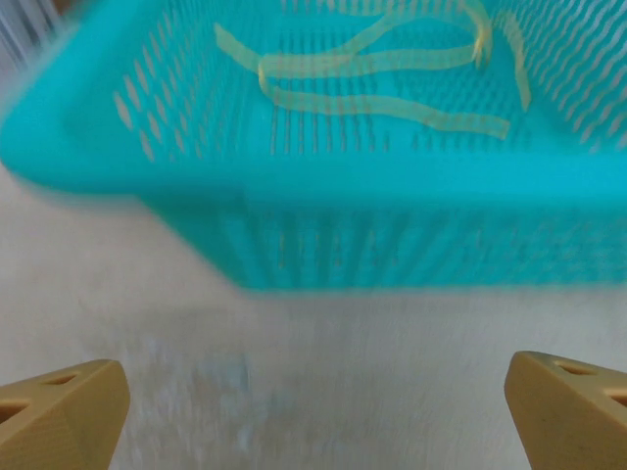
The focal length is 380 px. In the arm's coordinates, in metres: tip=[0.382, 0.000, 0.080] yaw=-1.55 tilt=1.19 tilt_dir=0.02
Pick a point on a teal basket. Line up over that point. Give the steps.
Teal basket: at (295, 200)
Where the gripper would land: (314, 437)
Offset right in the image ≈ -0.004 m
Offset up in the image ≈ 0.016 m
Image right, in the arm's axes = (cos(yaw), sin(yaw)) = (cos(-1.55), sin(-1.55)) = (0.021, -1.000)
Image up, in the arm's axes = (-sin(yaw), cos(yaw)) = (1.000, 0.021)
Move = offset right * image right + offset up * image up = -0.004 * (0.021, -1.000) + 0.016 * (1.000, 0.021) = (0.016, 0.004) m
Target = tip + move = (0.382, 0.000) + (0.016, 0.004) = (0.398, 0.004) m
Distance to move = sqrt(0.016^2 + 0.004^2) = 0.016 m
Lined up to begin with (within 0.02 m)? 0.016 < 0.02, so yes
